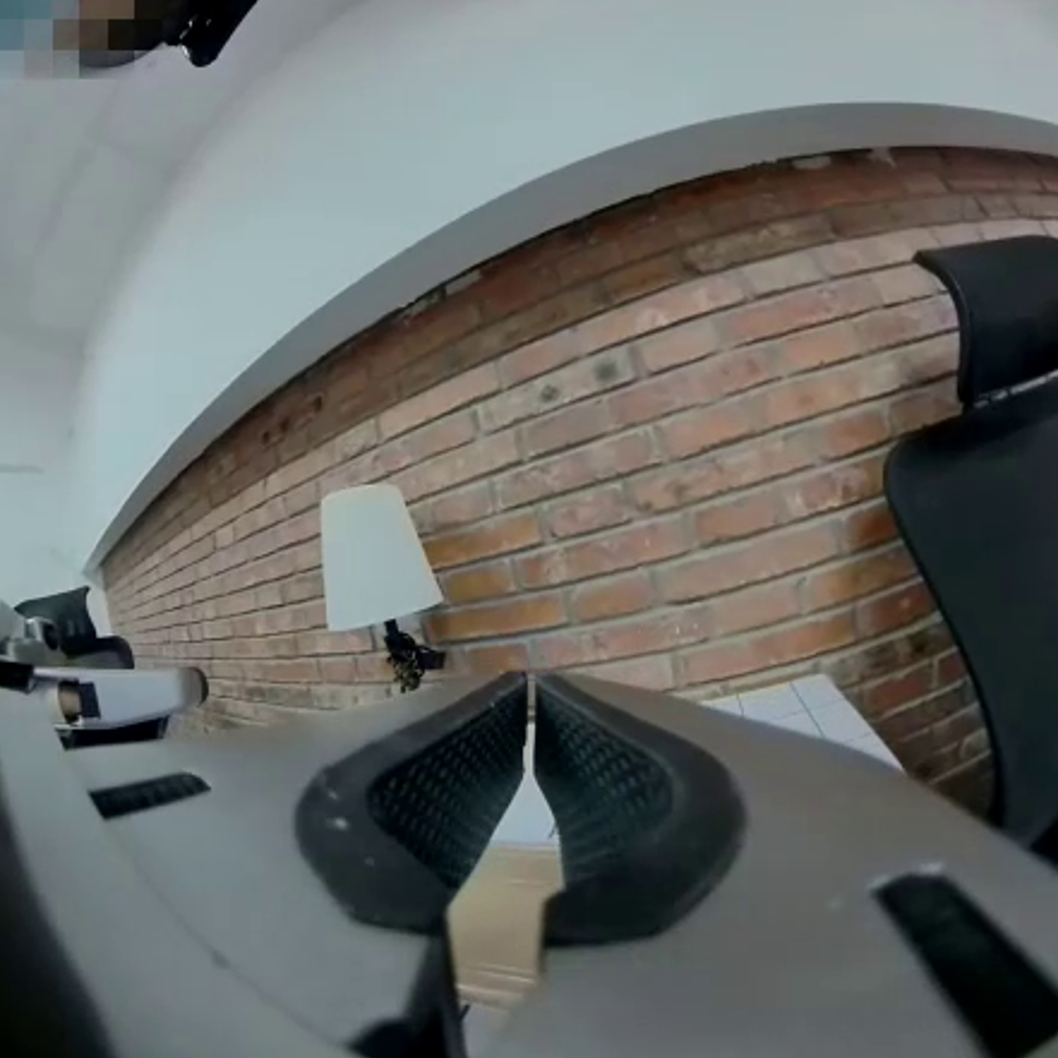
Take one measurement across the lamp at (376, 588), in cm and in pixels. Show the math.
Physical span ≈ 14.4 cm
Opposite edges: (324, 593), (437, 583)
Span in the image = √((437 − 324)² + (593 − 583)²) = 113 px
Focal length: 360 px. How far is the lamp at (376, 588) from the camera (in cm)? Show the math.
Depth = focal length × physical span ÷ span in the image = 360 × 14.4 ÷ 113 = 45.9 cm
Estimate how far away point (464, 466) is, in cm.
54.5
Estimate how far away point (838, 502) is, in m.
0.37
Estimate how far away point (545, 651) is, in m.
0.50
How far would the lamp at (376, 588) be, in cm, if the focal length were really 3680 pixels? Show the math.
Depth = focal length × physical span ÷ span in the image = 3680 × 14.4 ÷ 113 = 469.0 cm
